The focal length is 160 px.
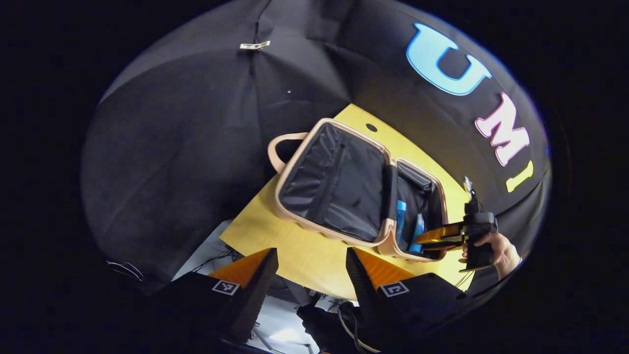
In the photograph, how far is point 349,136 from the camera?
0.415 meters

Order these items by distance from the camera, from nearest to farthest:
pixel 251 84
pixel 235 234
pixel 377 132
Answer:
pixel 235 234 → pixel 251 84 → pixel 377 132

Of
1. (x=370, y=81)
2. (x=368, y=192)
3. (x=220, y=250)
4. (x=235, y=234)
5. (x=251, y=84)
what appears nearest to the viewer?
(x=235, y=234)

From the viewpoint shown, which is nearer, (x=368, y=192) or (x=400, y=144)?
(x=368, y=192)

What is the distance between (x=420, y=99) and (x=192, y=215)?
1.149m

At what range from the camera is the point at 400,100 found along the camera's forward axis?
492 mm

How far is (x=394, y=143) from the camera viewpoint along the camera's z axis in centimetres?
60.9

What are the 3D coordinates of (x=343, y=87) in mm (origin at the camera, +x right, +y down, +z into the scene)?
(113, -463, 582)

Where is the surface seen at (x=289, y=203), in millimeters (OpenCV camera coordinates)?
(-49, 45, 266)

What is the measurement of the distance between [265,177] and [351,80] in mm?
660

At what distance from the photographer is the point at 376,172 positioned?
14.95 inches

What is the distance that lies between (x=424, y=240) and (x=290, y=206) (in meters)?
0.337

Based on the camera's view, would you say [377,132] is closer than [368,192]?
No

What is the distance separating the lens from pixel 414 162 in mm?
588

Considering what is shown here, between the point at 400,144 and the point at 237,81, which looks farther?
the point at 400,144

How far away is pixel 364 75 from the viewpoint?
18.26 inches

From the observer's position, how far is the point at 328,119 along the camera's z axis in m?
0.406

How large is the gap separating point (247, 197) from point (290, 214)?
25.45 inches

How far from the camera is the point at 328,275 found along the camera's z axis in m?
0.266

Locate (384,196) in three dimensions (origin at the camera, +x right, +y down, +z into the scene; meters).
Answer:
(0.152, 0.042, 0.343)

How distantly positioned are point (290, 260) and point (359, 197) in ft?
0.648

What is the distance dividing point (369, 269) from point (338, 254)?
0.731 ft

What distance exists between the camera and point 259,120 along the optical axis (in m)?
0.542
